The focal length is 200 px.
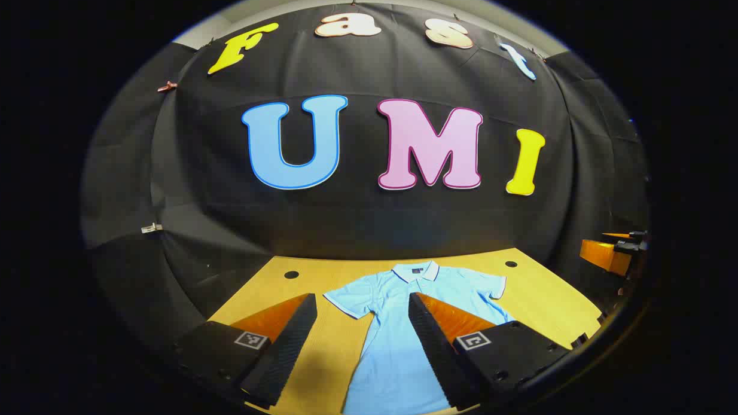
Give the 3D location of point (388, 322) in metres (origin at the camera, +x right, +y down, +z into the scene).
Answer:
(0.046, 0.310, 0.383)

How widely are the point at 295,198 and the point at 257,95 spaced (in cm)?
42.5

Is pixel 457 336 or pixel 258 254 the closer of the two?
pixel 457 336

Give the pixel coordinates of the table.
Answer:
(537, 301)

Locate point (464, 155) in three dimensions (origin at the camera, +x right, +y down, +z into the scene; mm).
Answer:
(307, -191, 546)

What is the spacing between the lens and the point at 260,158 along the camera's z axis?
50.5cm

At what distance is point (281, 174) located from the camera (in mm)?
526

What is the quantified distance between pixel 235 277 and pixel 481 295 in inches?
34.23

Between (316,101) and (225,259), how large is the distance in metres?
0.71

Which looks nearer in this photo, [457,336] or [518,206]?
[457,336]

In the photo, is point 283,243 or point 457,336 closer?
point 457,336

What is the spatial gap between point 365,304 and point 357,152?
0.48m

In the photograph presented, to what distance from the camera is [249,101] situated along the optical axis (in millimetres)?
451

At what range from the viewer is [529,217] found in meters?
0.64

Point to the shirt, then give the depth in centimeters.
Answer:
[394,350], 29.1 centimeters

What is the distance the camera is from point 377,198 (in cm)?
58.6

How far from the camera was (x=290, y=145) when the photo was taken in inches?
19.88

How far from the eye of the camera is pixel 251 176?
1.717 feet

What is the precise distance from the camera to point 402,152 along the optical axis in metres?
0.54
